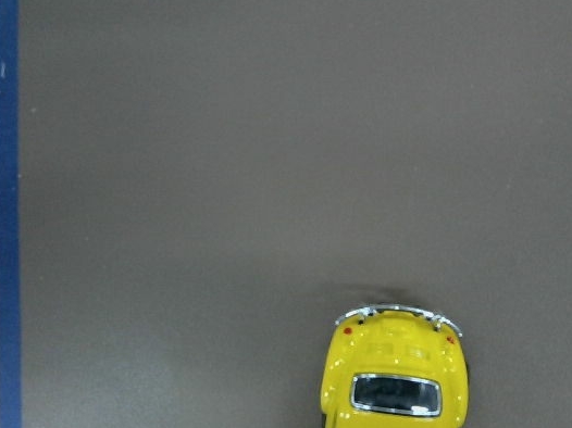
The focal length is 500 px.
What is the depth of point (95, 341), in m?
0.200
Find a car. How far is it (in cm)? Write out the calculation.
Pixel: (394, 387)
Endpoints: (321, 405), (466, 407)
Span in pixels = √((466 - 321)² + (407 - 405)²) = 145 px
True span ≈ 4.6 cm
Distance from the camera = focal length × true span / span in pixels = 500 × 4.6 / 145 = 15.9 cm
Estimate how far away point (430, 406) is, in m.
0.151
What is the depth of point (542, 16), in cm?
17.5
